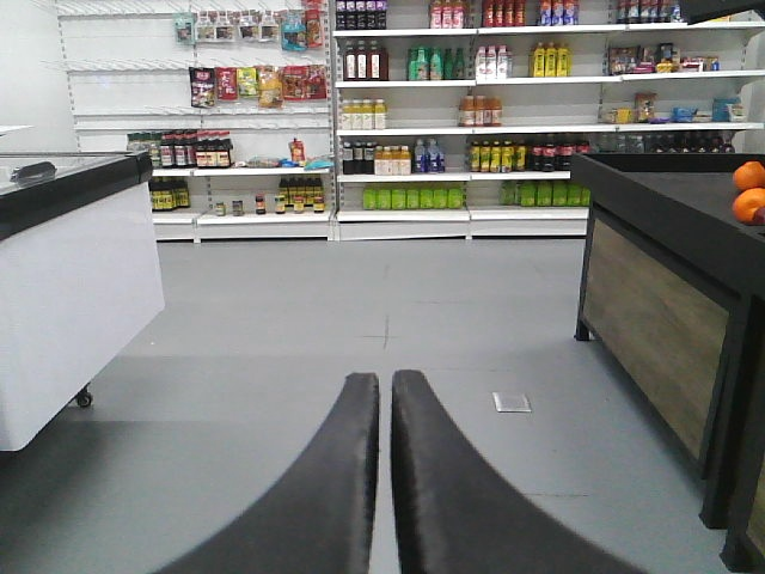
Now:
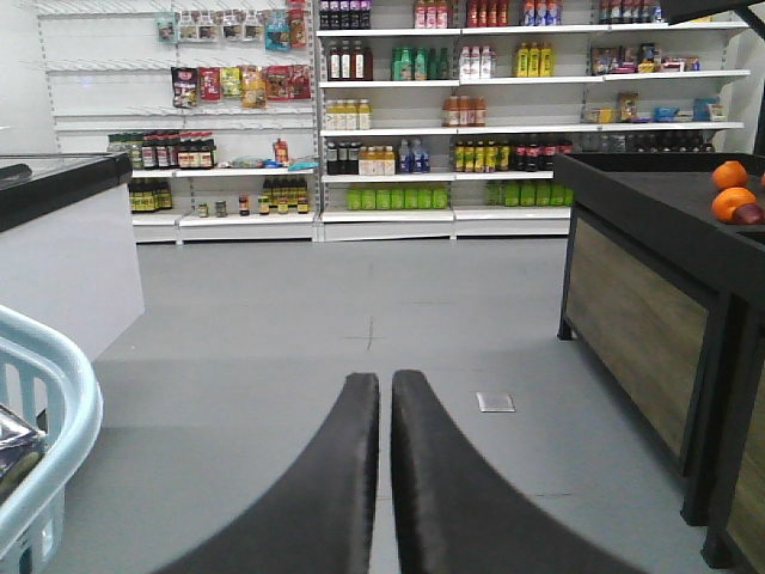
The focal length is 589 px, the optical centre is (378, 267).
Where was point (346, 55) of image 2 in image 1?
[361, 55]
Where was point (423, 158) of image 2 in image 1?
[439, 158]
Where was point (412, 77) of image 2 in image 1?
[428, 77]
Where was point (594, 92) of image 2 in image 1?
[612, 92]
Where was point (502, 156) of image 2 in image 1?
[518, 156]
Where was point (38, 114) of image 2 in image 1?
[59, 113]
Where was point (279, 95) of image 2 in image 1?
[295, 94]
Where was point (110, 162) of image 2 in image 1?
[131, 160]
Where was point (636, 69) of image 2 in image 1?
[654, 69]
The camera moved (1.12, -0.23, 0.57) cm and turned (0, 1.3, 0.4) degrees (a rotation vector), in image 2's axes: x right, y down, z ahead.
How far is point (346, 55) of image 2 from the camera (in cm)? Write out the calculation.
Same point in image 1: (361, 55)
Lens distortion: small
With the camera's turn undone = (361, 55) rotated by (0, -1.3, -0.4) degrees = (346, 55)
Parallax in x = 346 - 346 = 0 px, too small to triangulate
Estimated depth ≈ 367.5 cm
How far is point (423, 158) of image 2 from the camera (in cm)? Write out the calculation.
Same point in image 1: (439, 158)
Lens distortion: small
With the camera's turn undone = (439, 158) rotated by (0, -1.3, -0.4) degrees = (425, 158)
Parallax in x = 425 - 423 = 2 px, too small to triangulate
Estimated depth ≈ 391.8 cm
